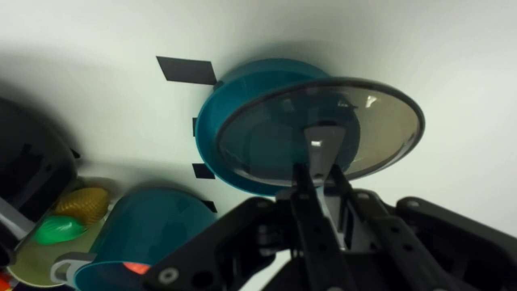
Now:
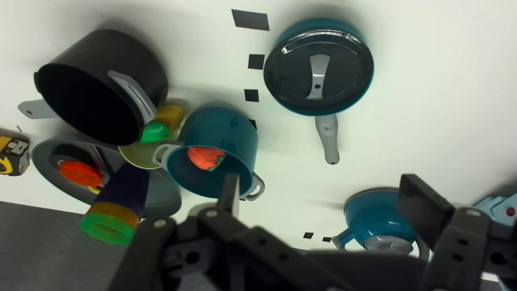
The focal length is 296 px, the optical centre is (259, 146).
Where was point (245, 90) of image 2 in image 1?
[194, 165]
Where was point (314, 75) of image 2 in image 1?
hidden
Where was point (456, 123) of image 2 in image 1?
[488, 197]
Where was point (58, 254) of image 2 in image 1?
out of view
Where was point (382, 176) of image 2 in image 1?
hidden
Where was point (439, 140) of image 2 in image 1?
hidden
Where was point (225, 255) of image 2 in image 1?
on the gripper
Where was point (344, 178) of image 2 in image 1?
hidden
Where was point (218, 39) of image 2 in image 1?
[142, 98]
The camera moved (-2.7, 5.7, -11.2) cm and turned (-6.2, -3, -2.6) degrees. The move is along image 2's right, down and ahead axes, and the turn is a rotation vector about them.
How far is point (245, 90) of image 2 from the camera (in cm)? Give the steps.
Match in image 1: (194, 165)
Lens distortion: small
Corrected for the turn = (194, 165) rotated by (6.2, 3, 2.6) degrees = (210, 130)
Disparity in y = 130 - 90 = 40 px
Pixels from centre = 130 - 146 = -16 px
Depth = (focal length * move down - pixels from centre * move ahead) / disparity = (296 * 5.7 - (-16) * (-11.2)) / 40 = (1687.2 - 179.2) / 40 = 1508 / 40 = 37.7 cm
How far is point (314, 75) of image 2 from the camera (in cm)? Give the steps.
Match in image 1: hidden, so can't triangulate
Depth ≈ 32.1 cm
